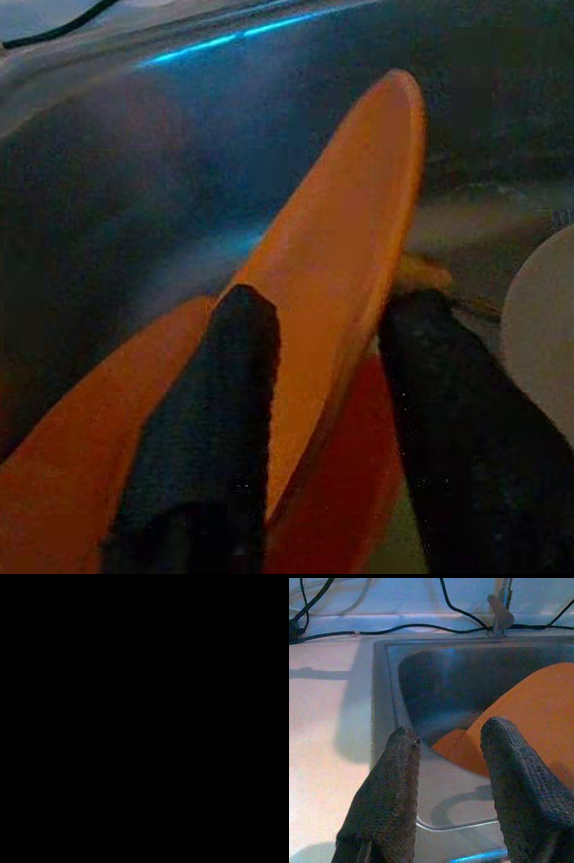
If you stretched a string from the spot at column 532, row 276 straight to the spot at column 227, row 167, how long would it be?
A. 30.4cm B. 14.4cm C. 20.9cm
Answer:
C.
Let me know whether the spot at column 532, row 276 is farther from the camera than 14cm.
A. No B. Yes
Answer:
B.
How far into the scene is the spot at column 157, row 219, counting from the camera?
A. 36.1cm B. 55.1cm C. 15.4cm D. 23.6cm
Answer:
A.
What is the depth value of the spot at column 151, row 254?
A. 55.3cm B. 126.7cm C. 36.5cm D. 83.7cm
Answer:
C.
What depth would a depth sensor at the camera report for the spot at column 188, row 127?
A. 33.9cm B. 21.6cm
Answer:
A.
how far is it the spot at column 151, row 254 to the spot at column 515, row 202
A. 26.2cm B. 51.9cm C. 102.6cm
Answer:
A.
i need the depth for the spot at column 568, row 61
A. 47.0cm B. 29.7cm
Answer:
B.
